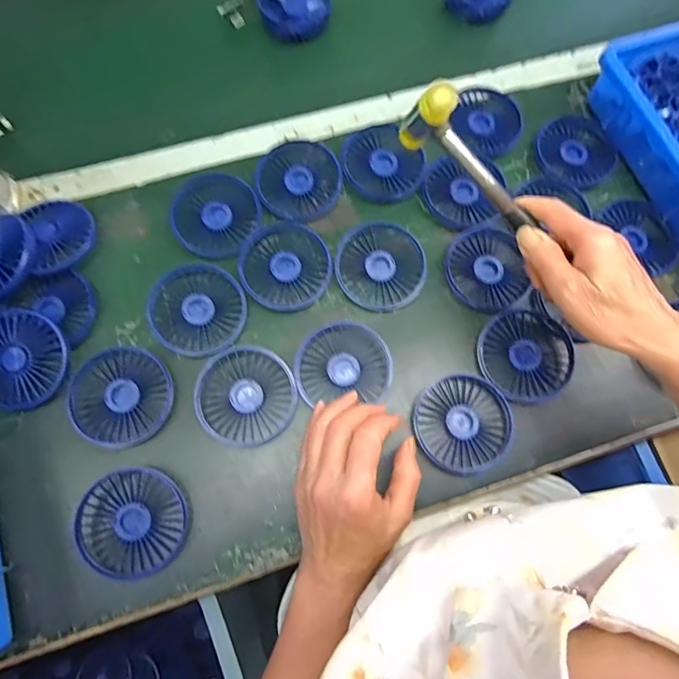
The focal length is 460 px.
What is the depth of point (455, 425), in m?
0.414
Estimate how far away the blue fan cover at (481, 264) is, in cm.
46.2
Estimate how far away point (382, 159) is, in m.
0.482
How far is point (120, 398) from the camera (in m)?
0.411
